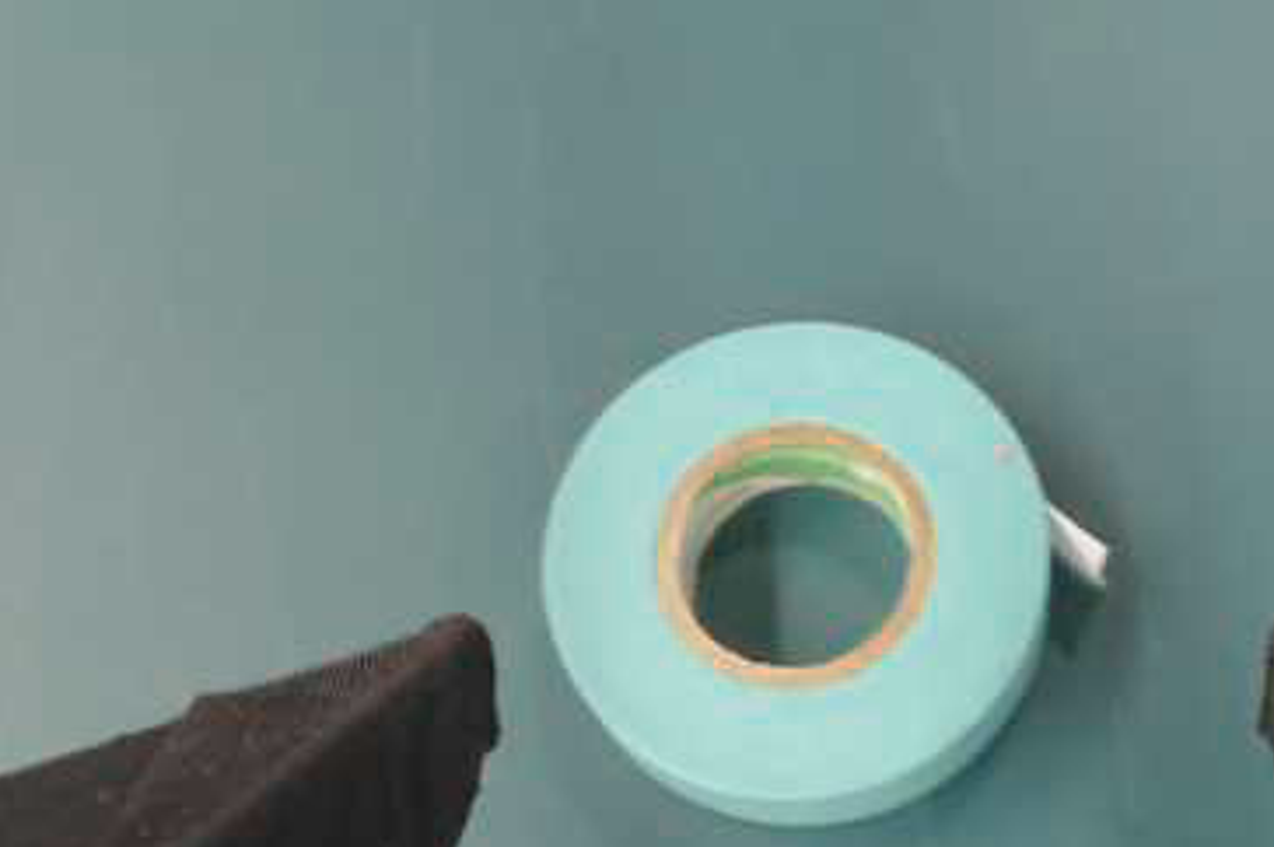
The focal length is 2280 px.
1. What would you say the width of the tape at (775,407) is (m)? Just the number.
0.053
